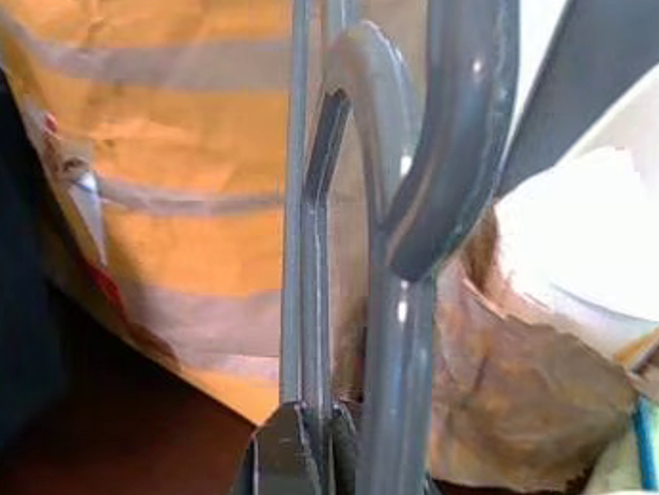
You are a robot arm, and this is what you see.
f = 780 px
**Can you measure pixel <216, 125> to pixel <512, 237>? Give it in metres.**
roughly 0.119 m

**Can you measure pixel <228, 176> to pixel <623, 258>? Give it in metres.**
roughly 0.149 m

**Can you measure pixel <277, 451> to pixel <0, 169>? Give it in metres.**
roughly 0.236 m

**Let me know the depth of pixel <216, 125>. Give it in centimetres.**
roughly 25.4 cm

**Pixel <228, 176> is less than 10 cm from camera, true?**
nope

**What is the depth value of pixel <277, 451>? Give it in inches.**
roughly 3.3 in

